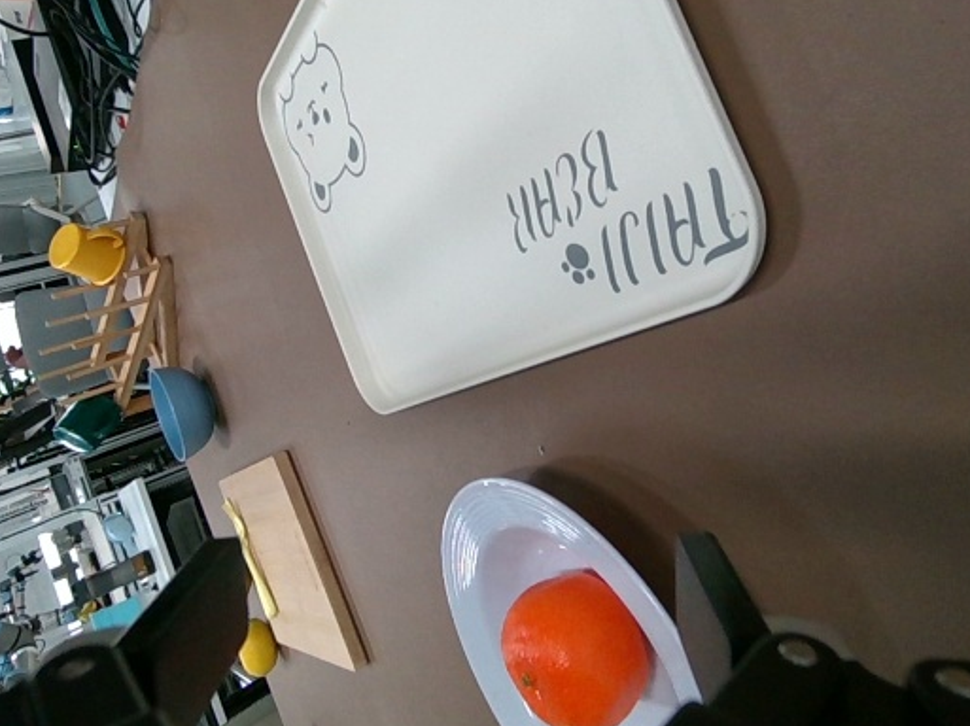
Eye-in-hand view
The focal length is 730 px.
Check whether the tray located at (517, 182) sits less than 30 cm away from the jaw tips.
yes
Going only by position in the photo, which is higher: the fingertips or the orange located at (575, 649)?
the fingertips
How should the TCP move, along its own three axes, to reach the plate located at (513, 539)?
1.4 cm to the right, 11.4 cm down and 23.4 cm forward
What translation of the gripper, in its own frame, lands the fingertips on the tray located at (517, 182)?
1.5 cm to the right, 8.4 cm up and 20.4 cm forward
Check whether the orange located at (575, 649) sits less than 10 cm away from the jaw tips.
no
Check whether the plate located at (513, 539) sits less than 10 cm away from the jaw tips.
no
